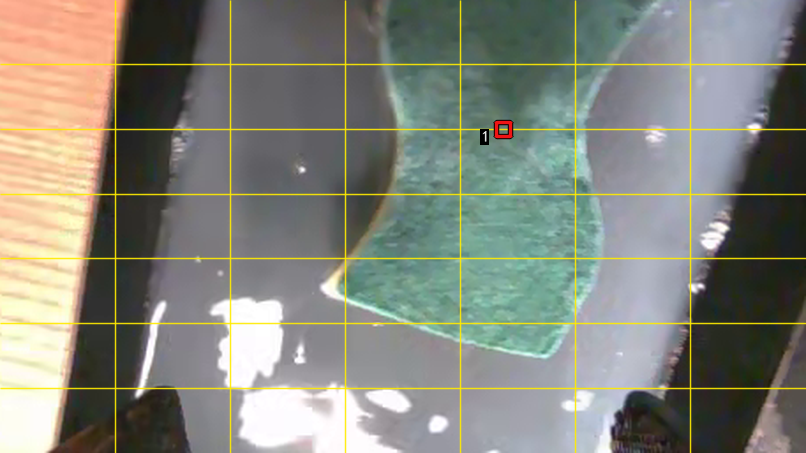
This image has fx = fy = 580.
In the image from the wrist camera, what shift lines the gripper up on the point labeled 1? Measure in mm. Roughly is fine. 28 right, 26 up
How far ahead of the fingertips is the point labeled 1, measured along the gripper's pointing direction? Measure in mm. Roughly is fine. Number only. 75
